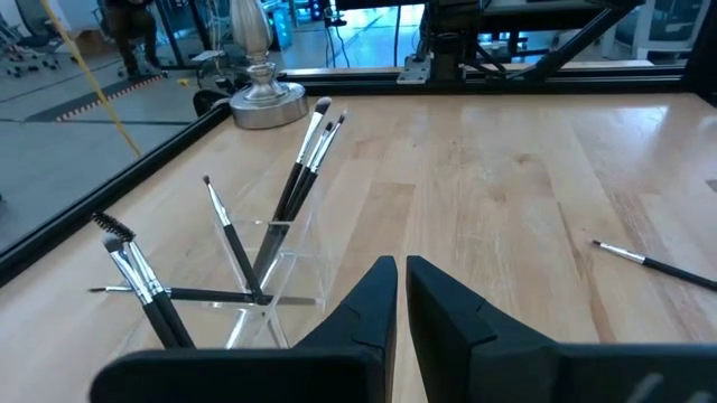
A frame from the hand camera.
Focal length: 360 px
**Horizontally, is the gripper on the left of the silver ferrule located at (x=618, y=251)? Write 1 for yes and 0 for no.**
1

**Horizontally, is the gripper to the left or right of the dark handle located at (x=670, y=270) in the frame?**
left

